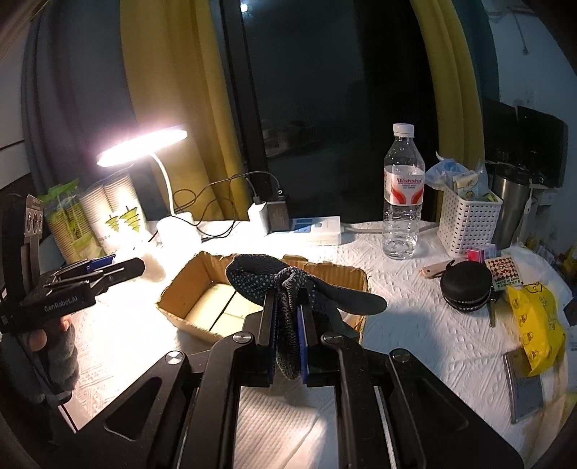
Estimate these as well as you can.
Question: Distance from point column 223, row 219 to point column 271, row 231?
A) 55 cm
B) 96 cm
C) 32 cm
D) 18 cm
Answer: C

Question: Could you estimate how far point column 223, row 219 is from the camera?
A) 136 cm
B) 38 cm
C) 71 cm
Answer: C

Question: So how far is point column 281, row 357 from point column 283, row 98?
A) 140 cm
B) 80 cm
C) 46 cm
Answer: B

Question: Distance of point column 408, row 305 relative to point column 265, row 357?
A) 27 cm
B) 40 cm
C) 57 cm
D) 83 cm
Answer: A

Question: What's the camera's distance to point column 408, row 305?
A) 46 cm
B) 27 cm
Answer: B

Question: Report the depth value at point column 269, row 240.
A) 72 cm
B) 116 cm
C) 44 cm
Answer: C

